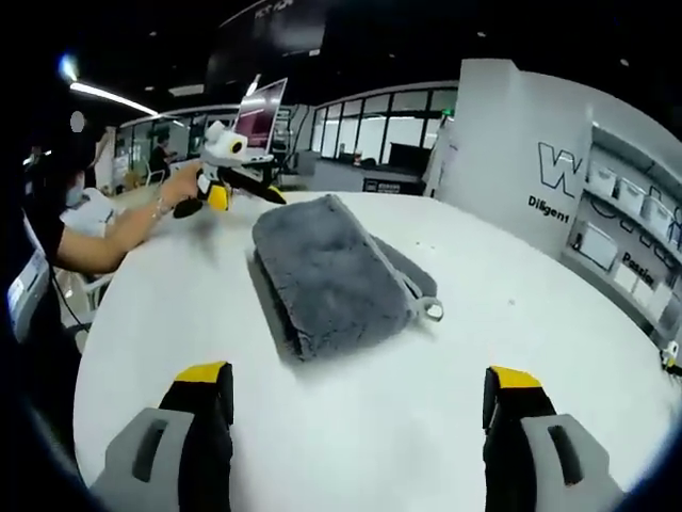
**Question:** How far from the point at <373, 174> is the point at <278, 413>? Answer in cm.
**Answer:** ~236cm

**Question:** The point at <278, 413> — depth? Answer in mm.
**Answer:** Approximately 134mm.

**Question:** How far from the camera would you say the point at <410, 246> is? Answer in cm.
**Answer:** About 45cm.

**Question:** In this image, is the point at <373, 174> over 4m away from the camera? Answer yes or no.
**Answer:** No

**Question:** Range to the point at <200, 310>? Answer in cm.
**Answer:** 21cm.

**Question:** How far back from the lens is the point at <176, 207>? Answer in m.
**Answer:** 0.44m or so.

